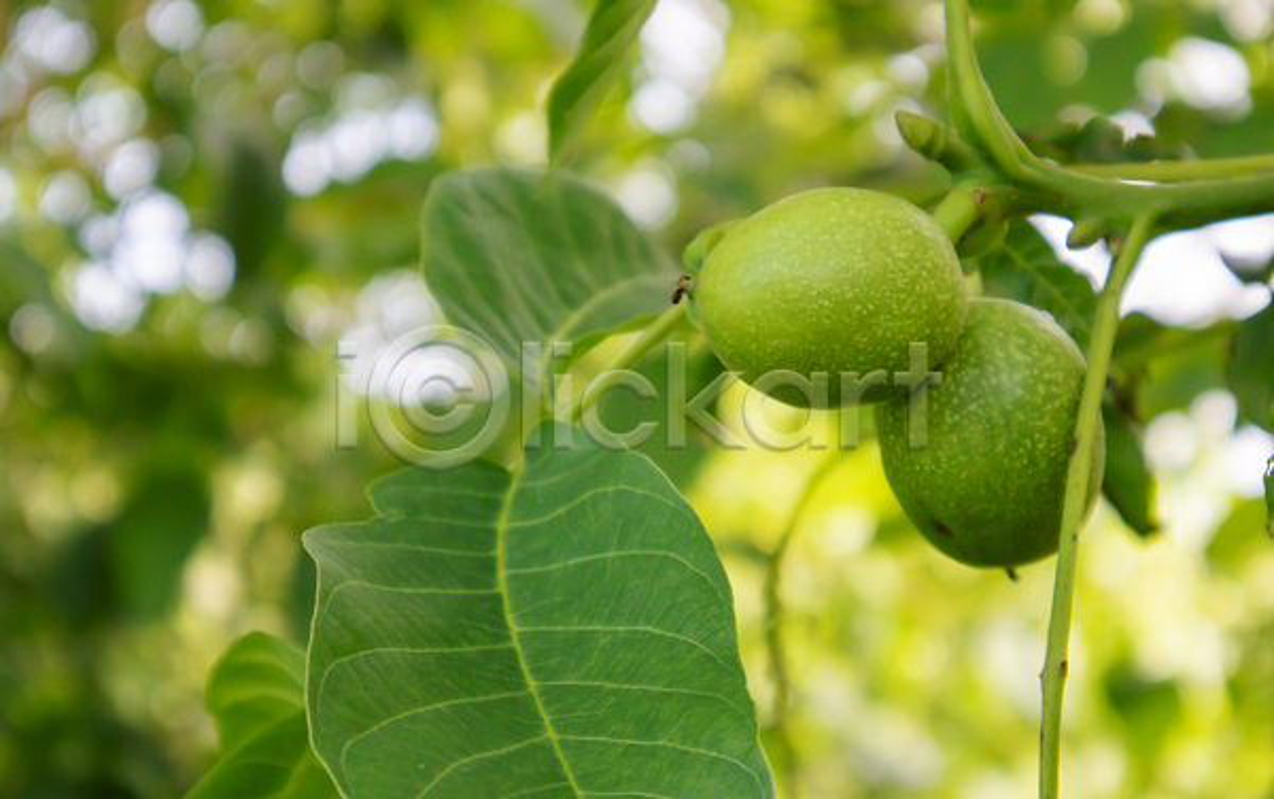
what depth is the green walnut at [831, 292] at
Use mm. No need to be exact. Return JSON.
=> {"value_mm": 201}
Is the separation between the surface at [463, 678] and the camera under 400 mm? Return JSON.
=> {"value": true}
Tell me how far into the scene the surface at [962, 489] sits, measured from the camera. Use mm. No need to be exact. Return JSON.
=> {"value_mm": 213}
